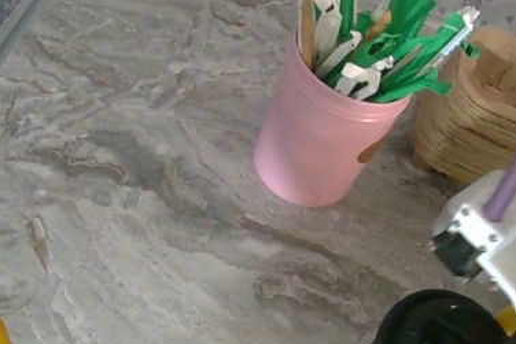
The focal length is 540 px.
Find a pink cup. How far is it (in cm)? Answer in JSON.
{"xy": [321, 134], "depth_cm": 43.0}
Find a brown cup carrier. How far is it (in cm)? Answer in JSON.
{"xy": [468, 133], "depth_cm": 47.5}
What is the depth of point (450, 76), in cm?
47.8
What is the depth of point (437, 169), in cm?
52.4
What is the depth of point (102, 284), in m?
0.43
